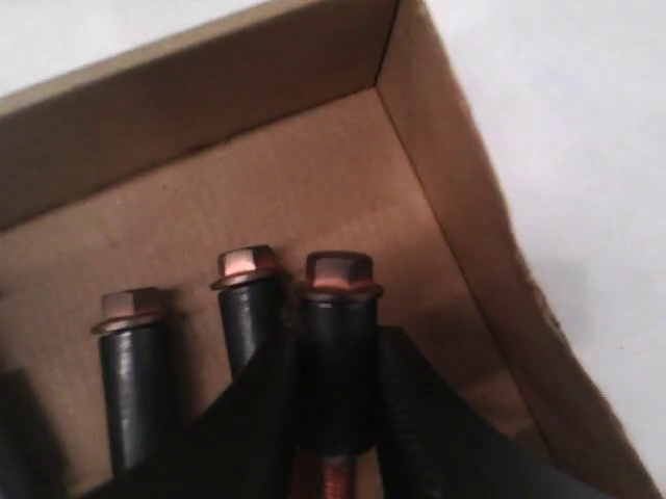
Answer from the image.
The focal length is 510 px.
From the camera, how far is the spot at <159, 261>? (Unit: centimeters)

15.0 centimetres.

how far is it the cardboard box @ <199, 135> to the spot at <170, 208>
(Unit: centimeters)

2.4 centimetres.

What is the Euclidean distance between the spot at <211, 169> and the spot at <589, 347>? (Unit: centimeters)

12.7 centimetres.

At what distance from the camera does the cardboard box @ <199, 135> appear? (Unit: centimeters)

14.7 centimetres.

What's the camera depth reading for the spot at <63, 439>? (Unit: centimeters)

13.8 centimetres.

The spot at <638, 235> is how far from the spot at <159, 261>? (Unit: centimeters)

14.9 centimetres.

